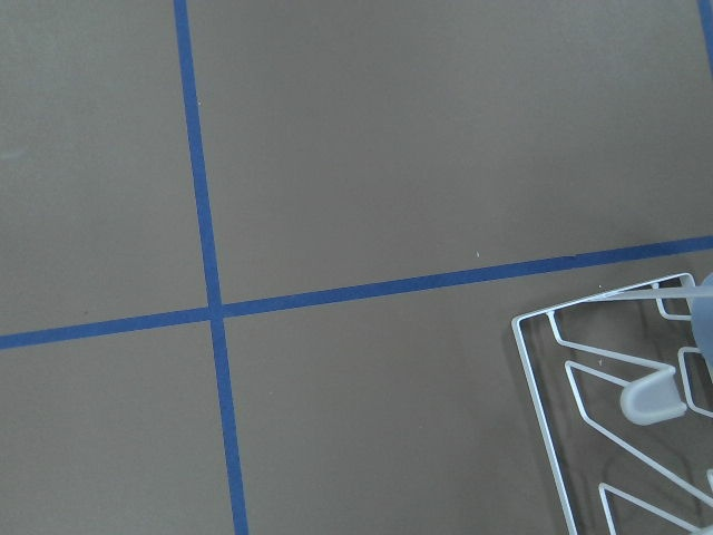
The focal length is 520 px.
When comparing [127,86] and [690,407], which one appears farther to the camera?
[127,86]

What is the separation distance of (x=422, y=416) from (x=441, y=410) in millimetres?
15

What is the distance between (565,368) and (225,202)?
0.283 m

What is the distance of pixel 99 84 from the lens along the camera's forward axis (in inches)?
15.92

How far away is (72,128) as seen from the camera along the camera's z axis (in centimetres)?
40.3

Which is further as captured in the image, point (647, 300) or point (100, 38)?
point (100, 38)

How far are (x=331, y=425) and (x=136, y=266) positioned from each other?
0.623 feet

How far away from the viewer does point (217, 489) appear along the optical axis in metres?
0.381

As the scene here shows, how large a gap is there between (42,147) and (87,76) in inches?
2.59

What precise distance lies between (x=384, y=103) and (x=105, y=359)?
28.8cm

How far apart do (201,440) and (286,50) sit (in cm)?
30.4

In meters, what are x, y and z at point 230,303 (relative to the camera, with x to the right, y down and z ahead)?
(-0.095, 0.026, 0.391)

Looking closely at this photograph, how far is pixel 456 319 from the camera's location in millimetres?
385

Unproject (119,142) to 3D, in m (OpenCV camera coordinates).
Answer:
(-0.184, -0.099, 0.401)

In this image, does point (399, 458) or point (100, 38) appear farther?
point (100, 38)

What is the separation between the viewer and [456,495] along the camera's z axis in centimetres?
37.6

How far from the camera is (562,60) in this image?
396 millimetres

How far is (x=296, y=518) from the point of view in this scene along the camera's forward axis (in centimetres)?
37.8

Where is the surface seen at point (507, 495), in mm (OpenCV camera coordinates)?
(109, 164, 375)

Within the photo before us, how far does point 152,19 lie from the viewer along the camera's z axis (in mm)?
407

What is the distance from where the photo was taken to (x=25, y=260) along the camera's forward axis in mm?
397
